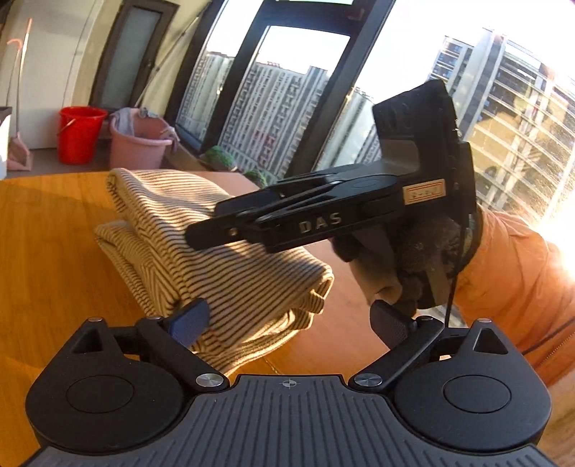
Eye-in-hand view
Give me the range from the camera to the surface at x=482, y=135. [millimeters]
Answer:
734mm.
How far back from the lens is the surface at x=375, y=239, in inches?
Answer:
6.4in.
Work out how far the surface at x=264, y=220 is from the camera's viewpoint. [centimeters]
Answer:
13.6cm.
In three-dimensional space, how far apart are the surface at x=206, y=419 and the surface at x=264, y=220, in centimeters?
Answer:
10.1cm.
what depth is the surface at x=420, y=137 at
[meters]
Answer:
0.140m.
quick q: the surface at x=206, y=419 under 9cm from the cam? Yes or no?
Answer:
Yes.
